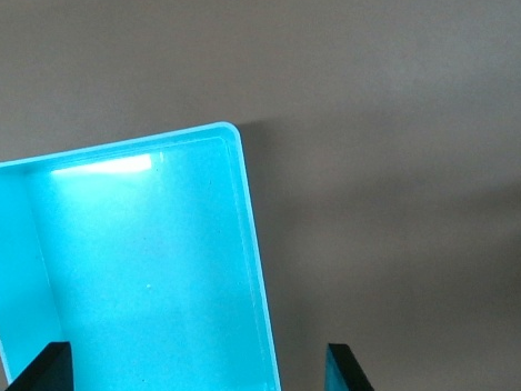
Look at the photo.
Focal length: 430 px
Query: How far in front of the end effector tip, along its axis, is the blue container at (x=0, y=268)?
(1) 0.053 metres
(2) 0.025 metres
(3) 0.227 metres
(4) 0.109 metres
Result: 3
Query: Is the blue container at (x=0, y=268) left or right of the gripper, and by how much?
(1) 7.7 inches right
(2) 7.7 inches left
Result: 2
